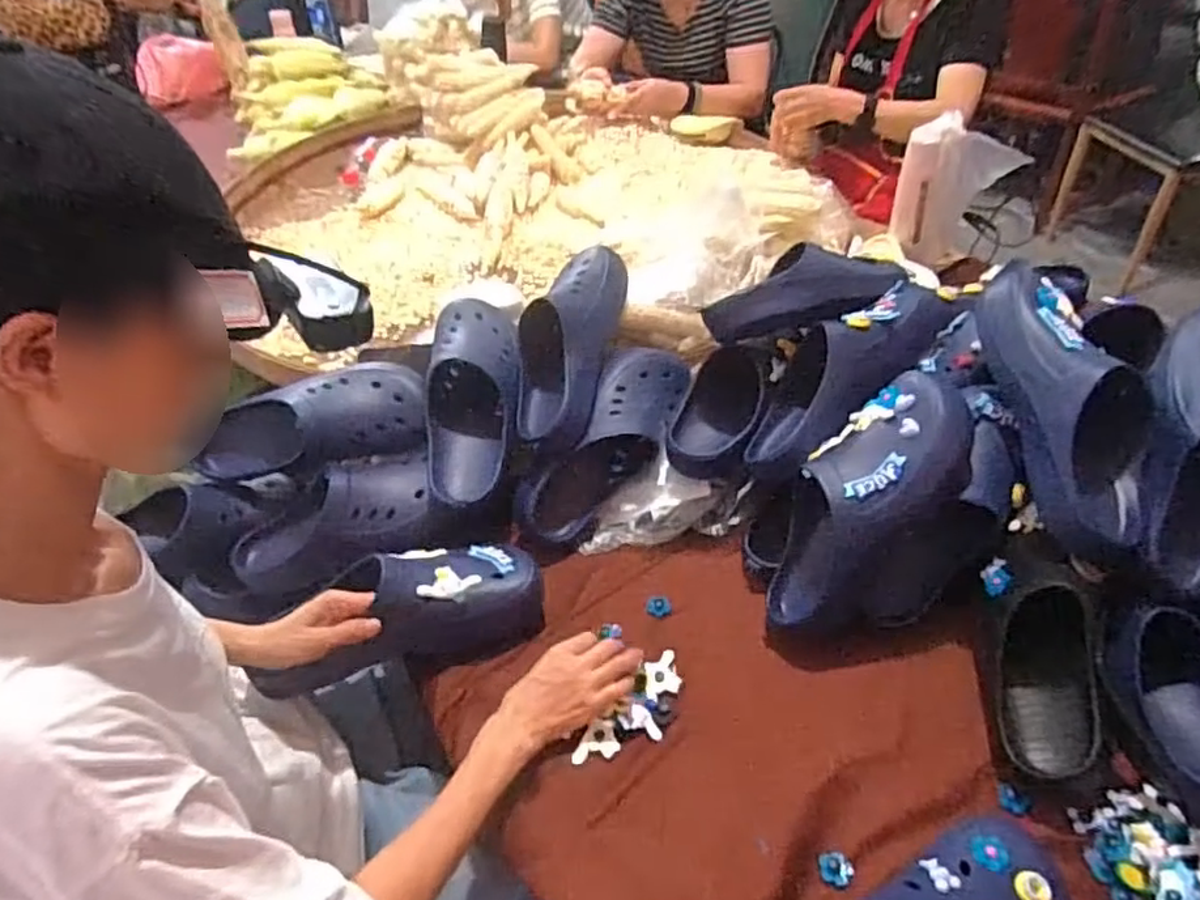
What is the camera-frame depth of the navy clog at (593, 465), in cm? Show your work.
Edges: (674, 354), (532, 550)
Real size across the line of sight ≈ 29.2 cm
Apparent size = √((674 − 532)² + (550 − 354)²) = 242 px
Focal length ≈ 760 px
Depth = focal length × real size / apparent size = 760 × 29.2 / 242 = 91.7 cm
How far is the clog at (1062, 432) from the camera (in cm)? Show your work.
Edges: (1011, 262), (1115, 563)
Real size across the line of sight ≈ 30.0 cm
Apparent size = √((1115 − 1011)² + (563 − 262)²) = 318 px
Depth = focal length × real size / apparent size = 760 × 30.0 / 318 = 71.7 cm
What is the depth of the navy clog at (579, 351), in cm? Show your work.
Edges: (601, 245), (532, 451)
Real size across the line of sight ≈ 26.1 cm
Apparent size = √((601 − 532)² + (451 − 245)²) = 217 px
Depth = focal length × real size / apparent size = 760 × 26.1 / 217 = 91.4 cm
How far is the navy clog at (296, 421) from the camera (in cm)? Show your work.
Edges: (196, 459), (425, 413)
Real size across the line of sight ≈ 28.1 cm
Apparent size = √((425 − 196)² + (459 − 413)²) = 234 px
Depth = focal length × real size / apparent size = 760 × 28.1 / 234 = 91.3 cm
